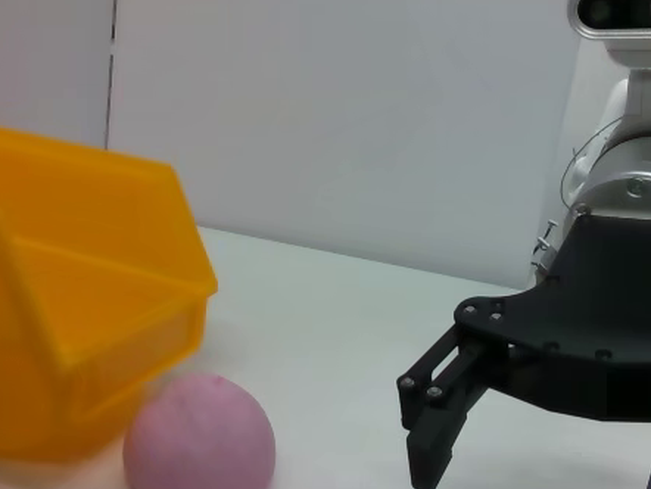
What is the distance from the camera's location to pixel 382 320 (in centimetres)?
66.0

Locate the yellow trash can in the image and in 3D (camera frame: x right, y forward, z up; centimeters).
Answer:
(16, 277), at (-12.5, 36.3, -1.4)

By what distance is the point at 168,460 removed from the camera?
14.73 inches

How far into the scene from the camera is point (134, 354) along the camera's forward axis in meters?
0.42

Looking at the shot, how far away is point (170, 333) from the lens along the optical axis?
452mm

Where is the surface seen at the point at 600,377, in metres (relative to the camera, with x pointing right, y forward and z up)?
(0.089, 0.294, -0.043)

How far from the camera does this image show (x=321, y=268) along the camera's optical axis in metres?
0.76

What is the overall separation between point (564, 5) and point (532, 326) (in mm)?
498

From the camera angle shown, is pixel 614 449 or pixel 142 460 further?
pixel 614 449

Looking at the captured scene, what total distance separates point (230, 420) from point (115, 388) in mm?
63

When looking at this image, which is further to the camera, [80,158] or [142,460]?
[80,158]

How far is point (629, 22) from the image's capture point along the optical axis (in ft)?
1.07

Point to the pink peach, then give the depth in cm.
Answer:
[199, 445], 37.4 cm

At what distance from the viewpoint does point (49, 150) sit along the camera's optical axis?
1.642 ft

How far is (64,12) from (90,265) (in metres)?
0.31

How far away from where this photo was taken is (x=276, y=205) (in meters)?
0.83

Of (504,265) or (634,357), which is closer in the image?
(634,357)

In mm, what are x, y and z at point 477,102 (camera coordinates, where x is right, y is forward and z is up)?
(129, 772, 121)

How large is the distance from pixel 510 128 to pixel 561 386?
49.8cm
